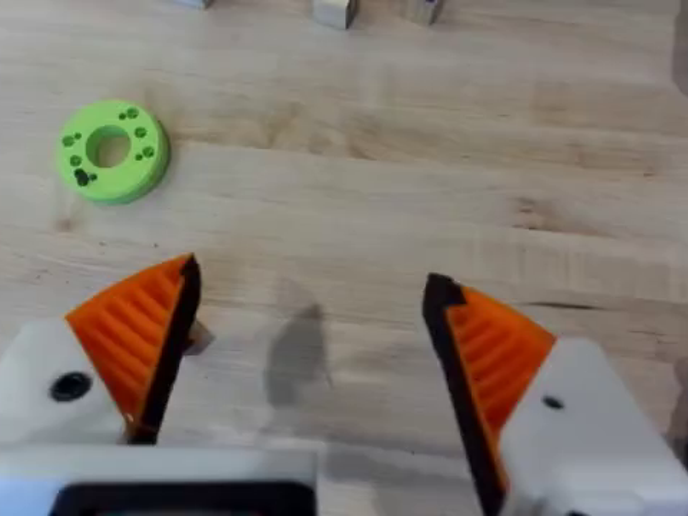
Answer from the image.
Query: So how far away from us is the spot at pixel (x=684, y=300) in this picture (metres)? Answer in a sentence.
Result: As far as I can tell, the spot at pixel (x=684, y=300) is 0.420 meters from the camera.
Query: Along the viewing direction, how far away is the spot at pixel (x=115, y=192) (metres)? Answer in a sentence.
Result: The distance between the camera and the spot at pixel (x=115, y=192) comes out to 0.407 meters.
Query: How much distance separates the camera from the spot at pixel (x=191, y=55) (metres)? Answer in a sentence.
Result: Seen from the camera, the spot at pixel (x=191, y=55) lies at a depth of 0.455 meters.
Query: So how far away from us is the spot at pixel (x=268, y=273) in this picture (metres)? Answer in a sentence.
Result: The z-distance from the camera to the spot at pixel (x=268, y=273) is 0.417 meters.
